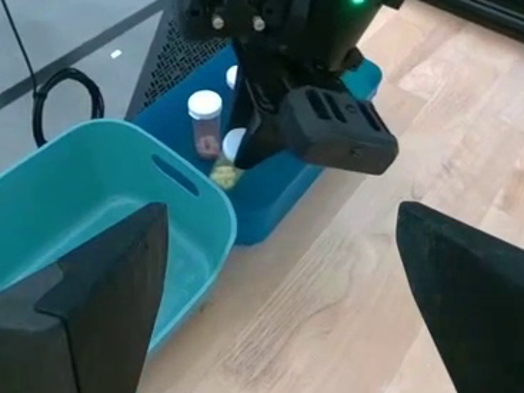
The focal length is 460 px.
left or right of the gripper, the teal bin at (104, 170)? Left.
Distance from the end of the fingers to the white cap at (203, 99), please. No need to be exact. 10 in.
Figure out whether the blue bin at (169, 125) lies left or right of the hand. Left.
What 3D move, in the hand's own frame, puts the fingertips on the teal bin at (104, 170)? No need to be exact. Left by 5 in, down by 3 in, forward by 9 in.
